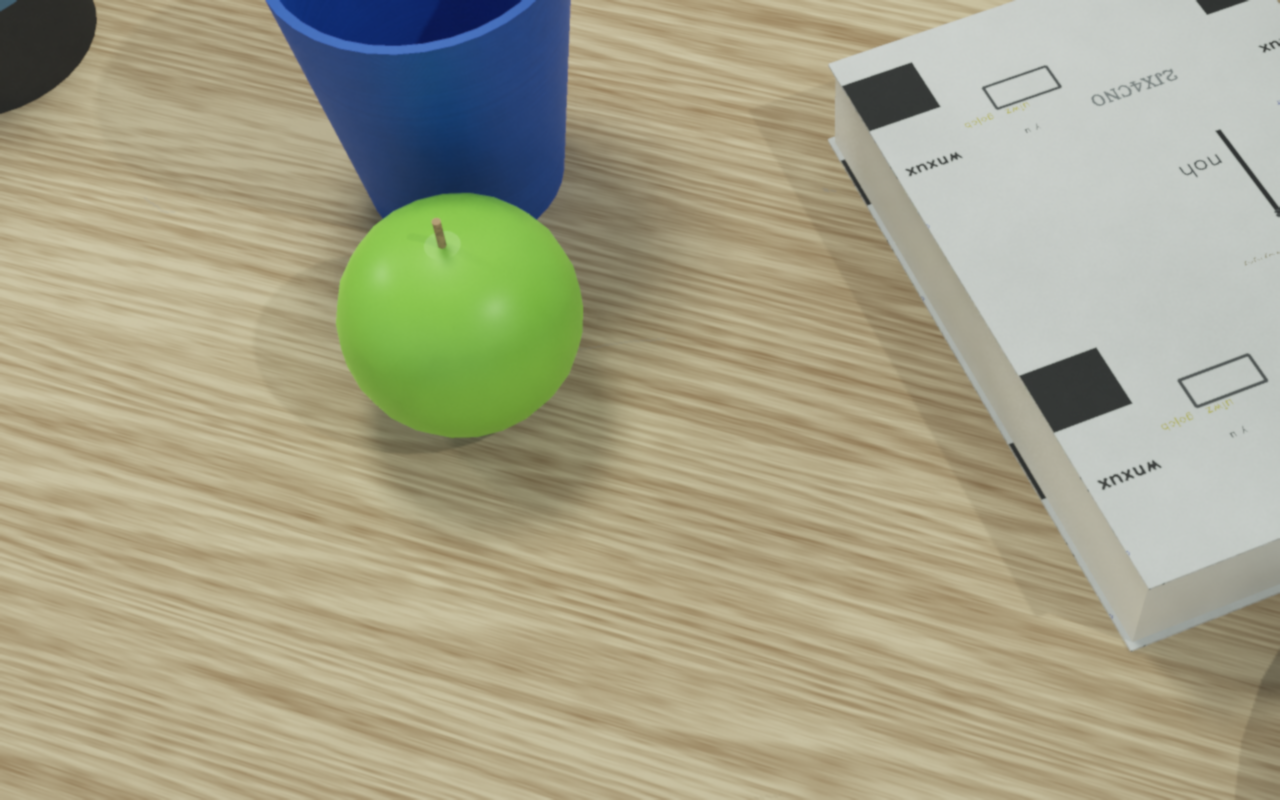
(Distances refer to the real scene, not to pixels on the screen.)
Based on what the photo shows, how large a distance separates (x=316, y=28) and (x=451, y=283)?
109mm

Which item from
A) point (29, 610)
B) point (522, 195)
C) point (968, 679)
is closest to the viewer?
point (968, 679)

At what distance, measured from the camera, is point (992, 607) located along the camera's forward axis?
523mm

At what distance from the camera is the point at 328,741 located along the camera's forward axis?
516mm

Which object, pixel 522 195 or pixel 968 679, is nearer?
pixel 968 679

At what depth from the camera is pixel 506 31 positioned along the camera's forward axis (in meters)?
0.522

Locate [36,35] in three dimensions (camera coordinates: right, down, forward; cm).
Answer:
(-19.8, -12.0, 64.0)

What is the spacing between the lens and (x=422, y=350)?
52.0 centimetres

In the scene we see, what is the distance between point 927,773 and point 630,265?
18.5cm

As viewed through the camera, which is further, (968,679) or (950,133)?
(950,133)

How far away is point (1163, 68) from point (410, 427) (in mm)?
246

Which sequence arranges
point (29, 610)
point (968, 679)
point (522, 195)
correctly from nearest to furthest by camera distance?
point (968, 679), point (29, 610), point (522, 195)

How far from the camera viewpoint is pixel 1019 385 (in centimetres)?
52.9

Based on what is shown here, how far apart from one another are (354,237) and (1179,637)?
27.6cm

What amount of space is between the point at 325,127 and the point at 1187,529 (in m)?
0.308

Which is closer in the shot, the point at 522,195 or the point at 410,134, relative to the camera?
the point at 410,134

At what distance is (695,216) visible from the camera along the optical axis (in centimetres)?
60.6

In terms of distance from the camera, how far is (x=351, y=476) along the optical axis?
562 millimetres

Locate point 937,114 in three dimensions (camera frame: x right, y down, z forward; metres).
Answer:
(0.088, -0.084, 0.576)

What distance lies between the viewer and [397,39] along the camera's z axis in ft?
2.008

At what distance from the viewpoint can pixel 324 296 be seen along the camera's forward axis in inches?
23.62

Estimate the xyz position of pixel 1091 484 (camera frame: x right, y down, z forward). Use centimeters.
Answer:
(11.6, 2.2, 50.2)

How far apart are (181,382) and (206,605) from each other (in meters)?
0.078
